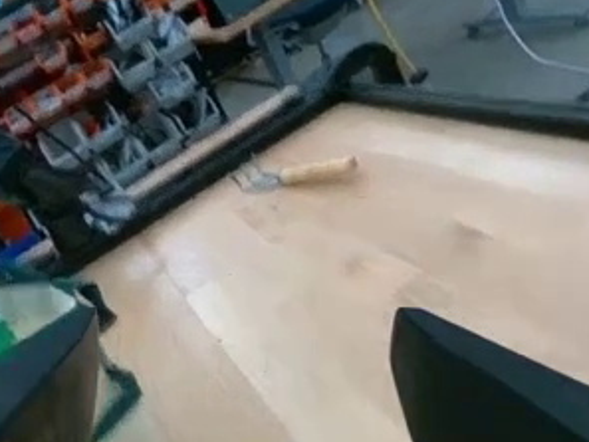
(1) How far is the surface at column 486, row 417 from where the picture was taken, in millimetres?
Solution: around 83 mm
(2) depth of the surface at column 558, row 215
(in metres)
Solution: around 0.444 m
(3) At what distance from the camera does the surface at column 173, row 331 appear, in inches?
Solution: around 20.5 in
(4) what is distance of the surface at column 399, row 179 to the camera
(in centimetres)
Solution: around 57.8 cm
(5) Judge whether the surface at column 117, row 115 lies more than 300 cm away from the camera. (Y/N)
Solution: N
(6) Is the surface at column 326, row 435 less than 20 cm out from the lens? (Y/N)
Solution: N
